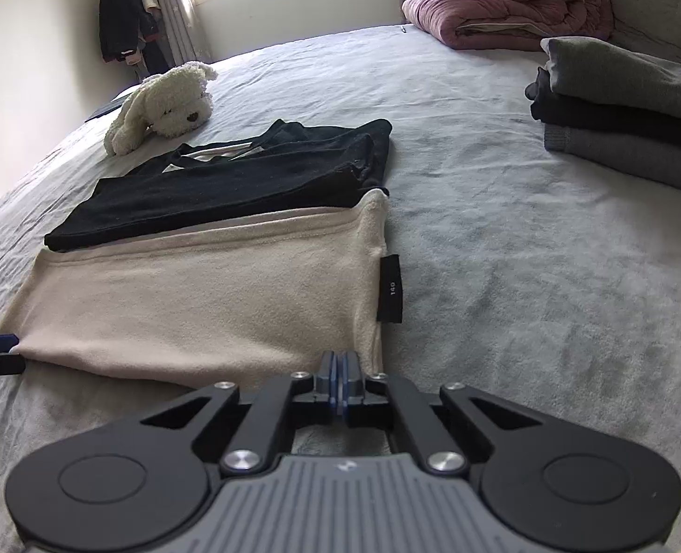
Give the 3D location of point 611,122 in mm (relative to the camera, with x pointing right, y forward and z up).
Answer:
(250, 224, 143)

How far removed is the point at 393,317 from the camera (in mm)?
168

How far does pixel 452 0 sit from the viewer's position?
0.623 meters

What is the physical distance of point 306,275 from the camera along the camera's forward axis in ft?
0.660

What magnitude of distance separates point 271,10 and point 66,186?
2169 millimetres

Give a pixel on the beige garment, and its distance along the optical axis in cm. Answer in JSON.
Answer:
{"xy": [211, 303], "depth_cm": 20.3}

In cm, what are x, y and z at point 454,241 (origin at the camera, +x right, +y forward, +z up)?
(7.1, 20.9, 2.2)

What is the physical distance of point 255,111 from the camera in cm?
49.2

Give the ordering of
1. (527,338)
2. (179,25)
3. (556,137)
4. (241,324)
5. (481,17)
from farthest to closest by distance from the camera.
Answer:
1. (179,25)
2. (481,17)
3. (556,137)
4. (241,324)
5. (527,338)

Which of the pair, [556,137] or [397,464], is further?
[556,137]

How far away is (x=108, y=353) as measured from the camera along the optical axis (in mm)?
185

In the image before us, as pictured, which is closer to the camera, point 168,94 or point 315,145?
point 315,145

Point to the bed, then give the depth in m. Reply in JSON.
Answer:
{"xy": [529, 256], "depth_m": 0.189}

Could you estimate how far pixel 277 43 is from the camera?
2052 millimetres

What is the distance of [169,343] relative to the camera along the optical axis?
0.613 feet

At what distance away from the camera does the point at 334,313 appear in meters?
0.178

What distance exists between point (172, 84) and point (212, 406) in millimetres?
576

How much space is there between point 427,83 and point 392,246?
1.235 ft

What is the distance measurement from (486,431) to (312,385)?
0.055 meters
